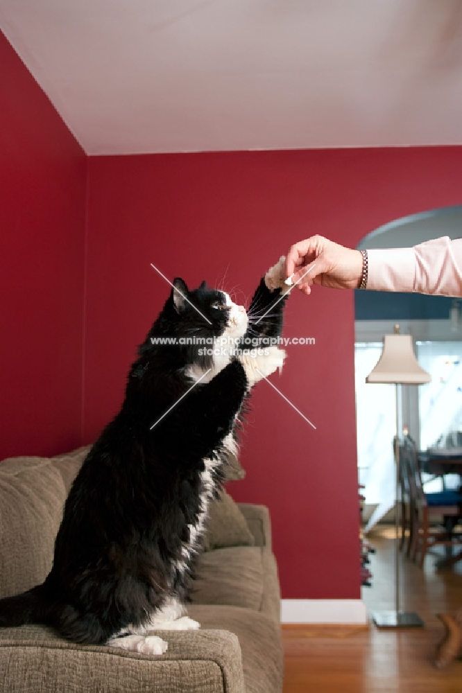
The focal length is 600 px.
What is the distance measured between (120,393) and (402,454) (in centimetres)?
241

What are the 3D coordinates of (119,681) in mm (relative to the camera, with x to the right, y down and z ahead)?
(-187, 563, 1011)

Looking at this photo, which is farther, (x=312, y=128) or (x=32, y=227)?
(x=312, y=128)

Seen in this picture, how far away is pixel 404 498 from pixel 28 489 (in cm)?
425

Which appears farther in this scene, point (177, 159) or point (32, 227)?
point (177, 159)

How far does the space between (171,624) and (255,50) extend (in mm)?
2370

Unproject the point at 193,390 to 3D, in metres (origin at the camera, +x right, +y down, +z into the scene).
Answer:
(-0.08, 0.09, 1.25)

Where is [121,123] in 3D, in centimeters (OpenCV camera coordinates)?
(-62, -127, 342)

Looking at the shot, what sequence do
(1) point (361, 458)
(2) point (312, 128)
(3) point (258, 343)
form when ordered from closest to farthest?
(3) point (258, 343), (2) point (312, 128), (1) point (361, 458)

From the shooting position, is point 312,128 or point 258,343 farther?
point 312,128

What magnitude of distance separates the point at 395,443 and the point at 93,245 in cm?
234

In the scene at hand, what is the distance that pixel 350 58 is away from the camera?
2.75 meters

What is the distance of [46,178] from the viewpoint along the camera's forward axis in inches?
121

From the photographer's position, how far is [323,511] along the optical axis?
371cm

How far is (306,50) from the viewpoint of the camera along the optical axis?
268 centimetres

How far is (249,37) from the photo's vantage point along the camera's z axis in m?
2.56

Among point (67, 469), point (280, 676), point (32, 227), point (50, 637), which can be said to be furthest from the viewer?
point (32, 227)

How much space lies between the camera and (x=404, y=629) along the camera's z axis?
11.1ft

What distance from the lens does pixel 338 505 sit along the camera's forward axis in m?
3.70

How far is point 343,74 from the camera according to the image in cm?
290

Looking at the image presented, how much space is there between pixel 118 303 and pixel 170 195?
765 millimetres

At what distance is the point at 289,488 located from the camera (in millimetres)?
3719

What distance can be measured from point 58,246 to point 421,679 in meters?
2.79
